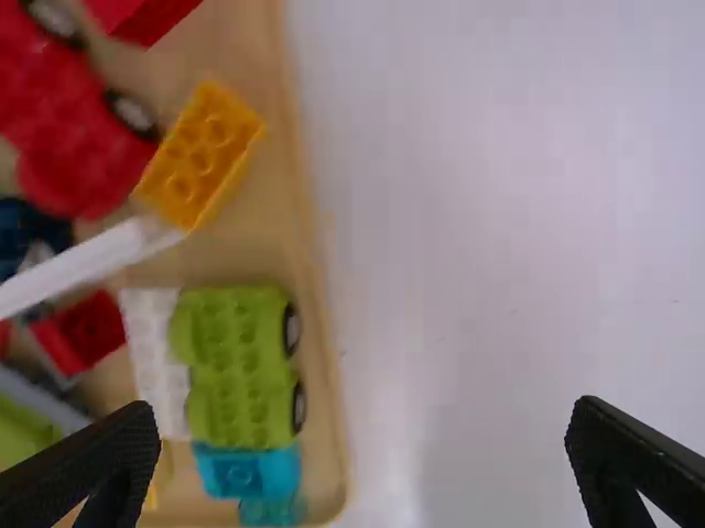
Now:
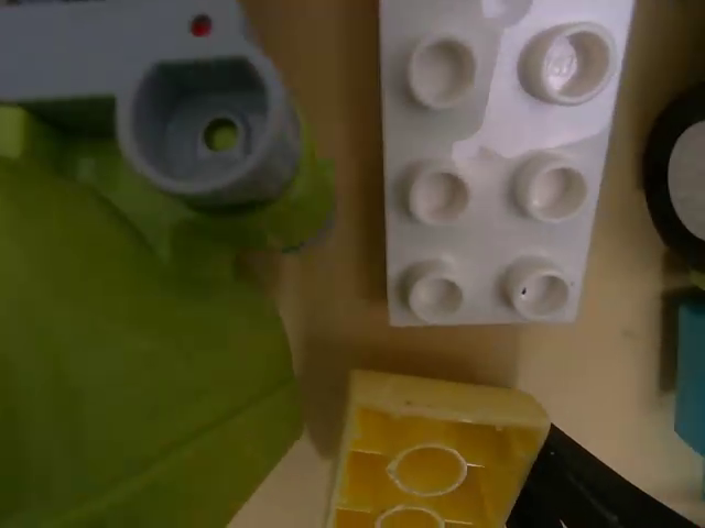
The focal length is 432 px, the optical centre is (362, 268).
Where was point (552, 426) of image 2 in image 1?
on the gripper
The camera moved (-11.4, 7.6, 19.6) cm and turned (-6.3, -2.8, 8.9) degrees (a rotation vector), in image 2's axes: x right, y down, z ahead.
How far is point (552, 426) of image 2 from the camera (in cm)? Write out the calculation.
In image 1: it moves with the camera, so can't triangulate
Depth ≈ 7.7 cm
